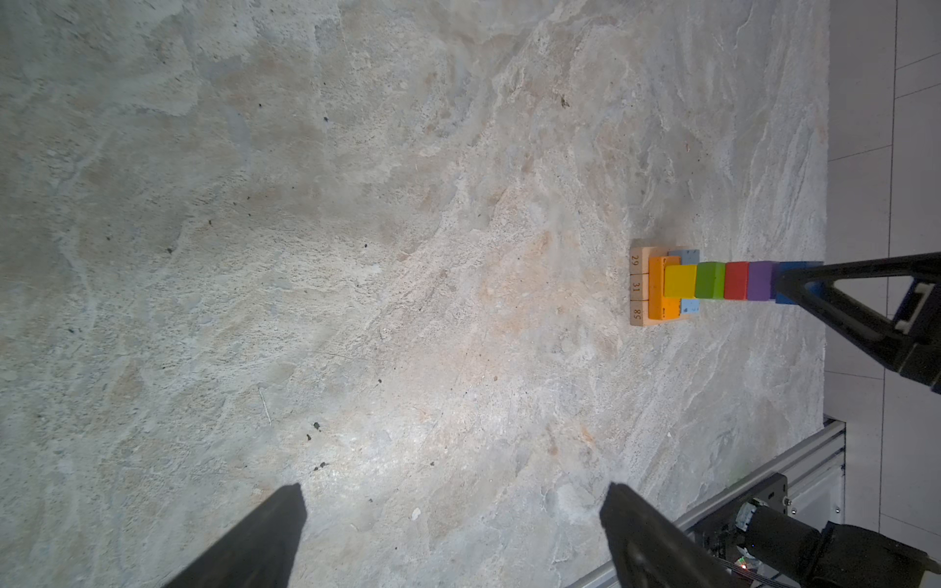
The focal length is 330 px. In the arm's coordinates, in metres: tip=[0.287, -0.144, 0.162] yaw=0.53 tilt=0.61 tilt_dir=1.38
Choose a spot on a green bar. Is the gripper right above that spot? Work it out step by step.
Green bar: pixel (710, 270)
Where the gripper would land: (361, 386)
Gap right in the image: about 0.305 m
Gap up in the image: about 0.082 m
Image right, in the arm's axes = (cos(yaw), sin(yaw)) = (cos(0.53), sin(0.53)) = (0.863, 0.506)
Image up, in the arm's axes = (-sin(yaw), cos(yaw)) = (-0.506, 0.863)
Move = gap right * image right + gap up * image up = 0.305 * (0.863, 0.506) + 0.082 * (-0.506, 0.863) = (0.222, 0.225) m
Target = tip + move = (0.287, -0.144) + (0.222, 0.225) = (0.509, 0.081) m
Length of the move = sqrt(0.222^2 + 0.225^2) = 0.316 m
Lined up (within 0.02 m)? 0.316 >= 0.02, so no
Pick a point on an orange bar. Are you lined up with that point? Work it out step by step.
Orange bar: pixel (664, 307)
Where the gripper would land: (361, 386)
Gap right in the image: about 0.290 m
Gap up in the image: about 0.050 m
Image right, in the arm's axes = (cos(yaw), sin(yaw)) = (cos(0.53), sin(0.53)) = (0.863, 0.506)
Image up, in the arm's axes = (-sin(yaw), cos(yaw)) = (-0.506, 0.863)
Move = gap right * image right + gap up * image up = 0.290 * (0.863, 0.506) + 0.050 * (-0.506, 0.863) = (0.225, 0.190) m
Target = tip + move = (0.287, -0.144) + (0.225, 0.190) = (0.512, 0.046) m
Length of the move = sqrt(0.225^2 + 0.190^2) = 0.294 m
Lined up (within 0.02 m)? 0.294 >= 0.02, so no
